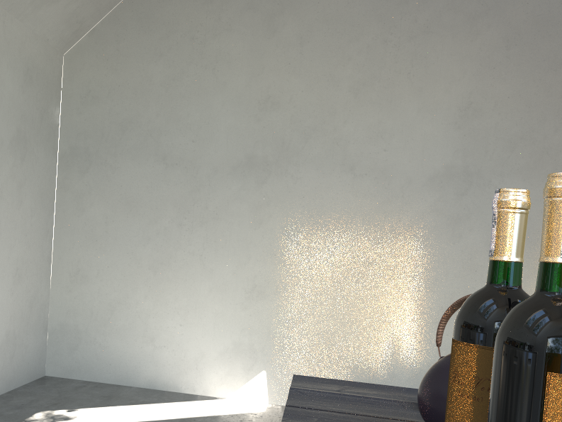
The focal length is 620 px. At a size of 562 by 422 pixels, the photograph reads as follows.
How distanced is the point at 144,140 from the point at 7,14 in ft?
3.90

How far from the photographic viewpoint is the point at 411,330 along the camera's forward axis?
165 inches

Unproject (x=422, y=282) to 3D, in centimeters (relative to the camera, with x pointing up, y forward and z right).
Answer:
(-48, 421, 92)

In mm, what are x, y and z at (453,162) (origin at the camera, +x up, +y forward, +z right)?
(305, 4253, 1111)

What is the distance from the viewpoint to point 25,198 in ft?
13.0

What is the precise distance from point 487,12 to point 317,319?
7.40 feet

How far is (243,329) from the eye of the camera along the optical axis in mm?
4261

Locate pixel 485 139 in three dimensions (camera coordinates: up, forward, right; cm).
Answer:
(44, 425, 130)

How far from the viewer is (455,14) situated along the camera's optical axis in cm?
432

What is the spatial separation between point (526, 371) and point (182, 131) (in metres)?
4.03

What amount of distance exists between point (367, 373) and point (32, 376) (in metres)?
2.33

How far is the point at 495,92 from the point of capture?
14.0 feet

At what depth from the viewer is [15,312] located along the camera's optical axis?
3.86m

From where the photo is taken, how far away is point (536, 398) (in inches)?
20.2

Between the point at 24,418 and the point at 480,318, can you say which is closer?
the point at 480,318

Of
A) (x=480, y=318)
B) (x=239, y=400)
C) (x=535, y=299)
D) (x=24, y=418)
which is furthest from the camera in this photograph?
(x=239, y=400)

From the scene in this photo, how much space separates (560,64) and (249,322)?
2.58 metres

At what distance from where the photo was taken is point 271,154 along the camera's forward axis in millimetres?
4338

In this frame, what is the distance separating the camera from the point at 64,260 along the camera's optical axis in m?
4.38

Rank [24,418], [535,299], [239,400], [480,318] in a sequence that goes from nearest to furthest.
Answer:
1. [535,299]
2. [480,318]
3. [24,418]
4. [239,400]

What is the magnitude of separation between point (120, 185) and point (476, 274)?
2.49m

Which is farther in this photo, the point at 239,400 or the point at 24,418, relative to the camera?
the point at 239,400

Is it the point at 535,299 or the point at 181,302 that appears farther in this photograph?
the point at 181,302
